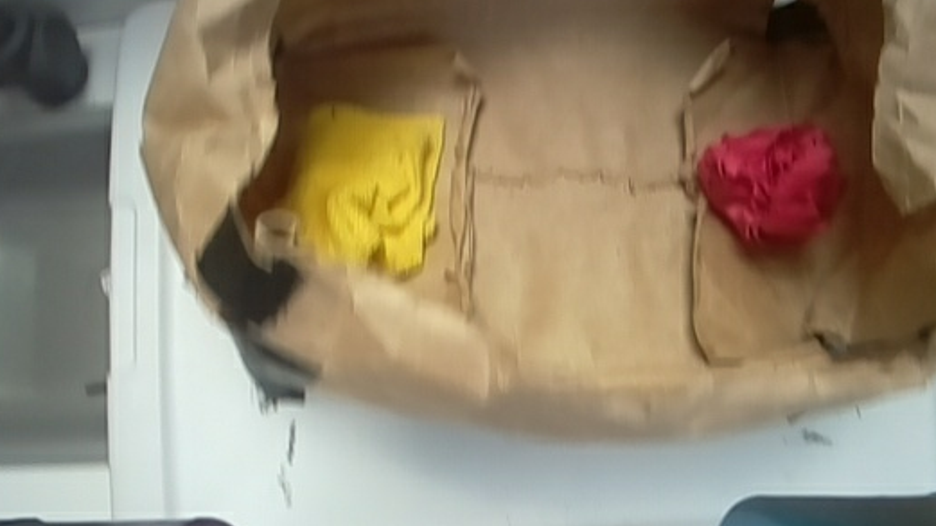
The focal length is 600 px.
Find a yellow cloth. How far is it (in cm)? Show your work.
Location: (362, 200)
Edges: (295, 180), (434, 198)
Size in pixels = √((434 − 295)² + (198 − 180)²) = 140 px
Real size ≈ 6.2 cm
Depth = focal length × real size ÷ size in pixels = 600 × 6.2 ÷ 140 = 26.6 cm
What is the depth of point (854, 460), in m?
0.27
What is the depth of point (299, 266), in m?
0.15
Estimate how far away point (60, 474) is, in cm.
28.3
